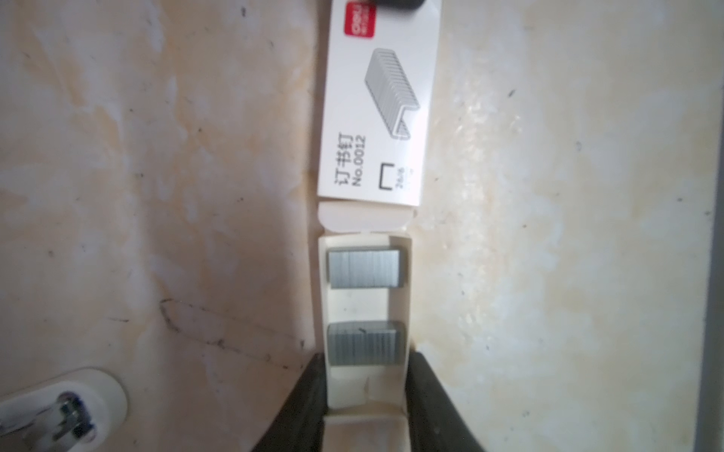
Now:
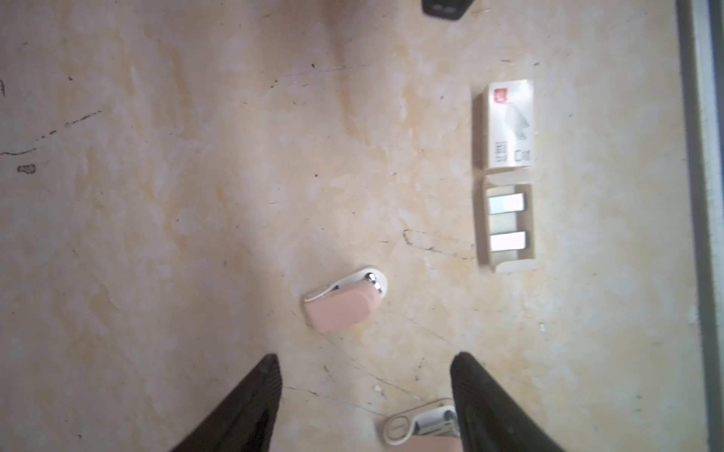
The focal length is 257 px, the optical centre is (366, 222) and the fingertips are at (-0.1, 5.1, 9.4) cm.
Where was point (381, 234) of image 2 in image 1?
[114, 303]
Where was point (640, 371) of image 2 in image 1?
out of view
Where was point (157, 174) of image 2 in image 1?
out of view
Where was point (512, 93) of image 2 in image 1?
[388, 21]
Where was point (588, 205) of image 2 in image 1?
[528, 284]
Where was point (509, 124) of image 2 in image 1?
[375, 96]
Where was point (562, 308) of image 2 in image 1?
out of view
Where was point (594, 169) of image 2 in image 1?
[546, 212]
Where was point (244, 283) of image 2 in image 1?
out of view
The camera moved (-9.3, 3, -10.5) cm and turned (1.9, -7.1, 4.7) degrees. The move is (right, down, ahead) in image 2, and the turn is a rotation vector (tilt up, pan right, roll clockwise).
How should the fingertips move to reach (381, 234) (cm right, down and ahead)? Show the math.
Same point in image 1: (114, 303)
Lens distortion: small
Corrected for the turn = (114, 303) rotated by (-1.9, 7.1, -4.7) degrees = (174, 321)
Shift in x = 174 - 381 = -207 px
Pixels from centre = 174 - 366 = -192 px
Depth = (focal length × move right - pixels from centre × move ahead) / shift = (257 × (-9.3) - (-192) × (-10.5)) / (-207) = (-2390.1 - 2016) / (-207) = -4406.1 / (-207) = 21.3 cm
Right of the camera = (x - centre x) × depth / focal length = (381 - 366) × 21.3 / 257 = 1.2 cm
Down from the camera = (y - centre y) × depth / focal length = (234 - 222) × 21.3 / 257 = 1.0 cm
From the fingertips = (right, down, depth) - fingertips = (1.2, 1.0, 21.3) - (-0.1, 5.1, 9.4) = (1.3, -4.1, 11.9) cm
If I closed now, would that point be between the fingertips? no
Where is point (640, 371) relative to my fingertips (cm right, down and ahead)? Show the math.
Same point in image 1: out of view, so can't triangulate
Estimated depth ≈ 19.5 cm
Right of the camera ≈ 20.9 cm
Down from the camera ≈ 10.7 cm
From the fingertips = (right, down, depth) - fingertips = (20.9, 10.7, 19.5) - (-0.1, 5.1, 9.4) = (21.0, 5.6, 10.1) cm
If I closed now, would that point be between the fingertips? no
